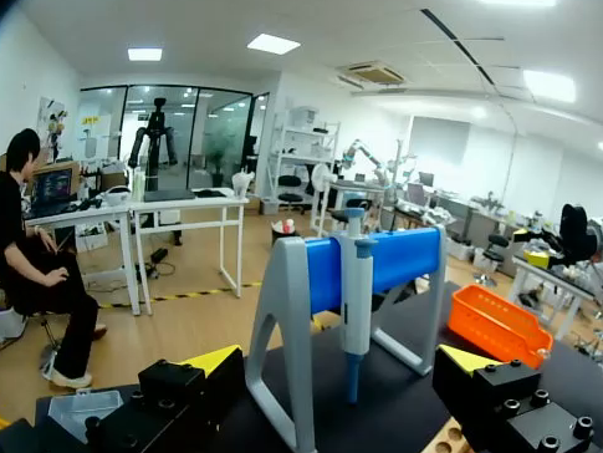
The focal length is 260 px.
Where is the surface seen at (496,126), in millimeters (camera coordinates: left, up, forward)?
(-3647, 2083, 3818)

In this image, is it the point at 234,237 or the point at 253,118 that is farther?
the point at 253,118

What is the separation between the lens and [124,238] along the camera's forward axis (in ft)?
4.414

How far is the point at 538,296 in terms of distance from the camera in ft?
6.770

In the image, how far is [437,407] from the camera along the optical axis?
1.059 ft

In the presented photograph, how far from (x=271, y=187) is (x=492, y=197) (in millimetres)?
4239

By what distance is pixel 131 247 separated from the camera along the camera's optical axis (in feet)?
4.875

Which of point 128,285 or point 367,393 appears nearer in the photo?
point 367,393

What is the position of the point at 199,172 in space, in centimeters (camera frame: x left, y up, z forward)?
(225.0, 121.0, 543.0)

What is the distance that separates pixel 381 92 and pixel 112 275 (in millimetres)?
4992

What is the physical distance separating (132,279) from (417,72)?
411.2 centimetres

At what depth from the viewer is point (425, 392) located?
0.358 meters

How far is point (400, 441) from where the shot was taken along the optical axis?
26.7 cm

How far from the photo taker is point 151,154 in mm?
2445

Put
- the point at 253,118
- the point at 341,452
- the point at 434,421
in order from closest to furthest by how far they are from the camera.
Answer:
the point at 341,452 < the point at 434,421 < the point at 253,118

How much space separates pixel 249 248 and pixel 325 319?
4.444 ft

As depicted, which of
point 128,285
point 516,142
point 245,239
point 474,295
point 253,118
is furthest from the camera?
point 253,118

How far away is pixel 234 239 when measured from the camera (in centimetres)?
305.9

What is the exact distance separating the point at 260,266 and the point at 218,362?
8.013 feet

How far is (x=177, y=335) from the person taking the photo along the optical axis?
1.424 metres

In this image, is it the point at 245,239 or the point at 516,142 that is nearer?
the point at 245,239

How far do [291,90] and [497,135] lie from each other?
13.450 feet

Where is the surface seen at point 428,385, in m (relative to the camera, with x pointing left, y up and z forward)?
(-0.224, -0.287, 0.375)
